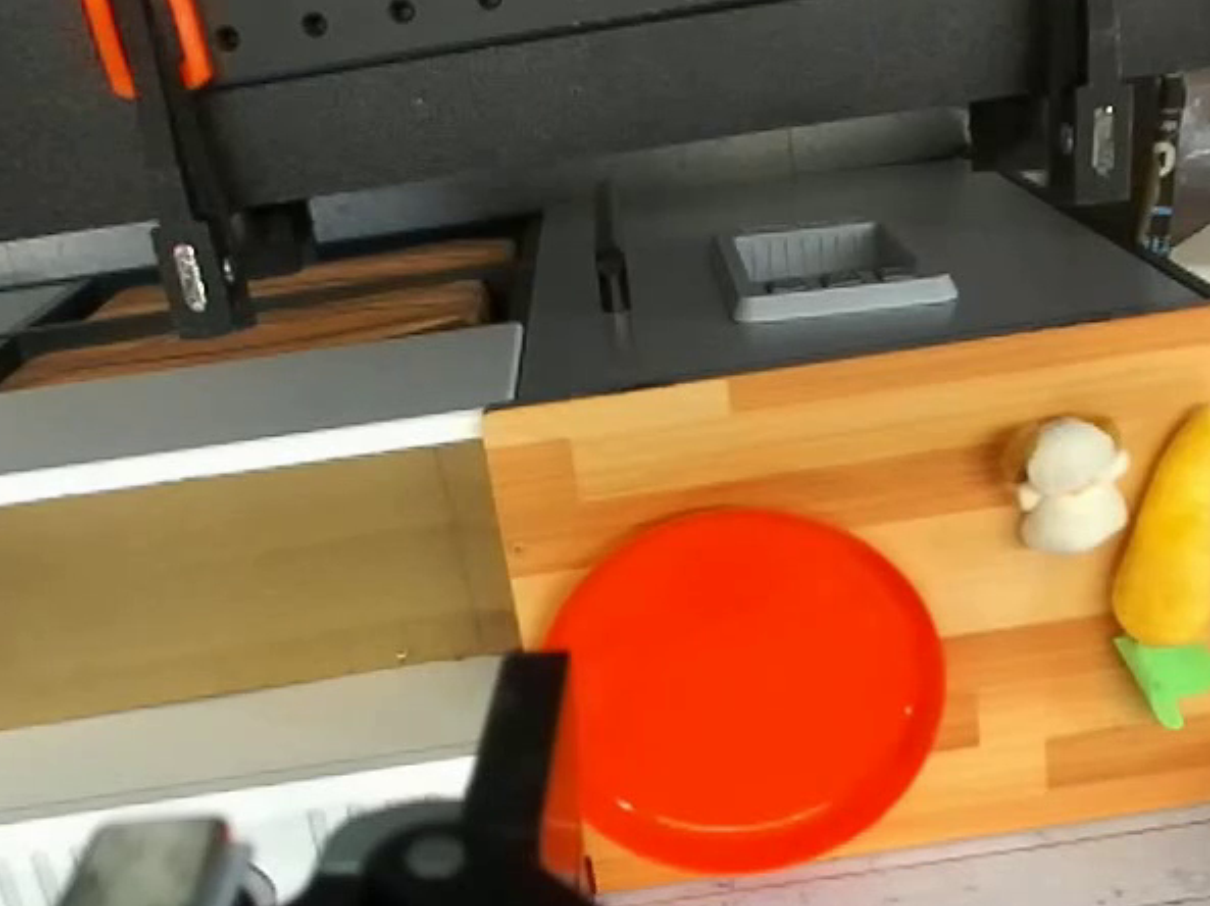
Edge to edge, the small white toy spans 43mm.
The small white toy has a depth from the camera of 628mm.
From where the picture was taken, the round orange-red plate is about 691mm away.
